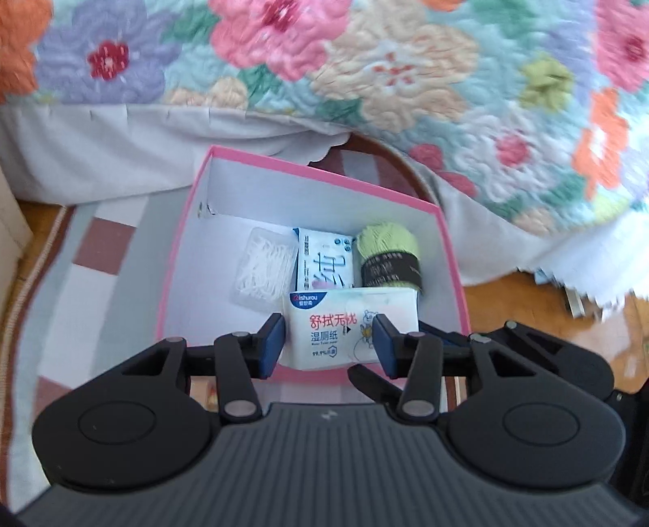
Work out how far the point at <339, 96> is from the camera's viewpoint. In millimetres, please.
298

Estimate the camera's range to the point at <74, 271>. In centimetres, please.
25.4

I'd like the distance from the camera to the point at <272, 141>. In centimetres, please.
39.8

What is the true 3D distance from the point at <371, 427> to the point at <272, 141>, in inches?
15.8

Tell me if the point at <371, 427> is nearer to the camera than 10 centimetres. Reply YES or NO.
YES

